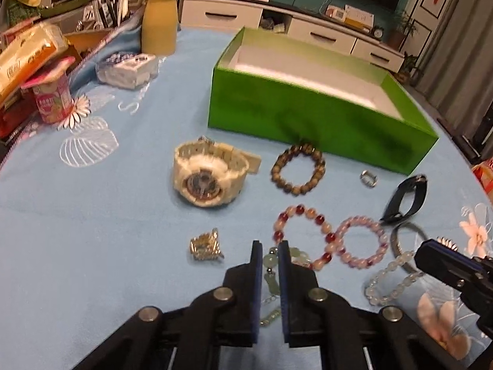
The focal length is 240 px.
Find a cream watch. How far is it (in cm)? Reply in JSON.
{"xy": [210, 172], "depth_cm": 17.1}
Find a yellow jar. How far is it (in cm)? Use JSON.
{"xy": [158, 22], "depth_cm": 31.6}
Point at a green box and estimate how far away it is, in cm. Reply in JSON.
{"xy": [282, 88], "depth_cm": 21.9}
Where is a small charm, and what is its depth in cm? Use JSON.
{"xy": [204, 248], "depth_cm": 16.2}
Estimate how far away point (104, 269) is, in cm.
13.7
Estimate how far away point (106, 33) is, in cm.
28.0
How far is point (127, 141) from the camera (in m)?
0.218
